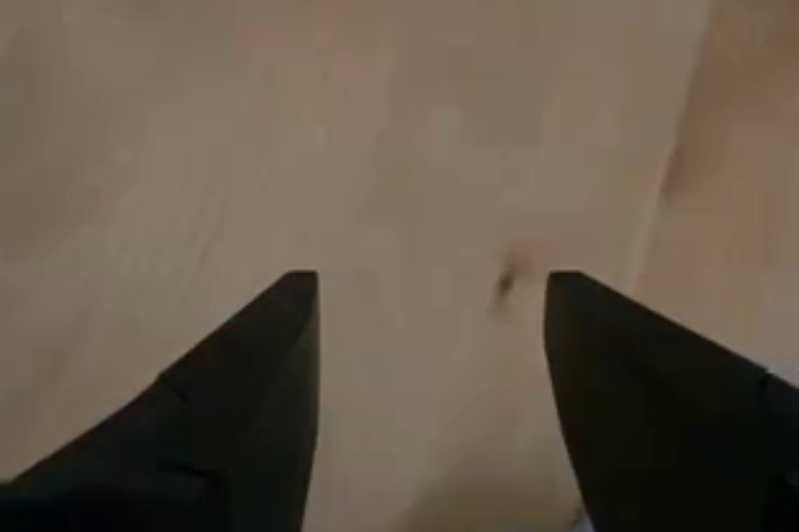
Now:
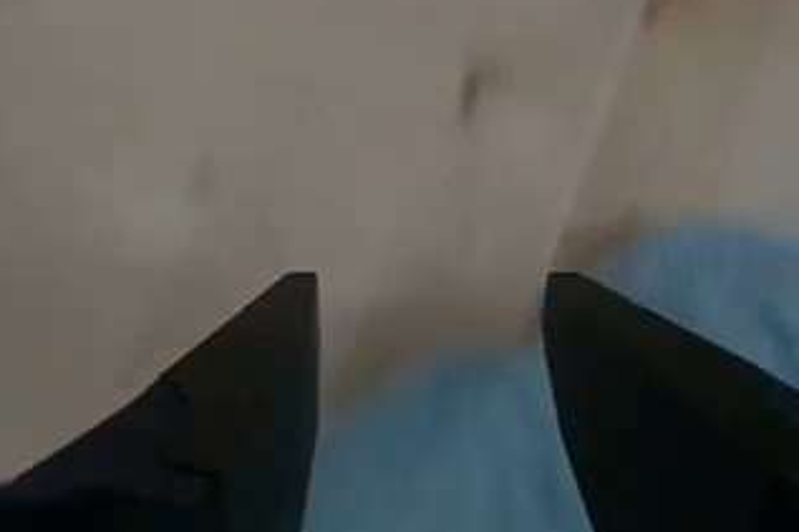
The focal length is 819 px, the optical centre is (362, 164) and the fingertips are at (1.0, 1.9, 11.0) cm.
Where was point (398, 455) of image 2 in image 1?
out of view
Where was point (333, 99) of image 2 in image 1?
[377, 297]
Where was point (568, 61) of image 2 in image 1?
[594, 245]
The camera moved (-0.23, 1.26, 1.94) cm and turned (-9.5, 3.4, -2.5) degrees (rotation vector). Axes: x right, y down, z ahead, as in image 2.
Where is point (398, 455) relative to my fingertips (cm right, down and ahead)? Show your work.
Same point in image 1: out of view, so can't triangulate
Estimated depth ≈ 17.8 cm
Right of the camera = (x - centre x) * depth / focal length = (398 - 362) * 17.8 / 819 = 0.8 cm
Down from the camera = (y - centre y) * depth / focal length = (455 - 164) * 17.8 / 819 = 6.3 cm
Offset = (right, down, depth) - fingertips = (0.8, 6.3, 17.8) - (1.0, 1.9, 11.0) = (-0.2, 4.4, 6.8) cm
Between the fingers? no
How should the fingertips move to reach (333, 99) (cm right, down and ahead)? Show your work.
Same point in image 1: (377, 297)
Lens distortion: small
Without the rotation = (377, 297) rotated by (9.5, -3.4, 2.5) degrees = (326, 160)
Disparity in y = 160 - 99 = 61 px
Pixels from centre = 160 - 164 = -4 px
Depth = (focal length * move down - pixels from centre * move ahead) / disparity = (819 * 1.26 - (-4) * 1.94) / 61 = (1031.94 - (-7.76)) / 61 = 1039.7 / 61 = 17.0 cm
Right of the camera = (x - centre x) * depth / focal length = (333 - 362) * 17.0 / 819 = -0.6 cm
Down from the camera = (y - centre y) * depth / focal length = (99 - 164) * 17.0 / 819 = -1.3 cm
Offset = (right, down, depth) - fingertips = (-0.6, -1.3, 17.0) - (1.0, 1.9, 11.0) = (-1.6, -3.2, 6.0) cm
Between the fingers? no
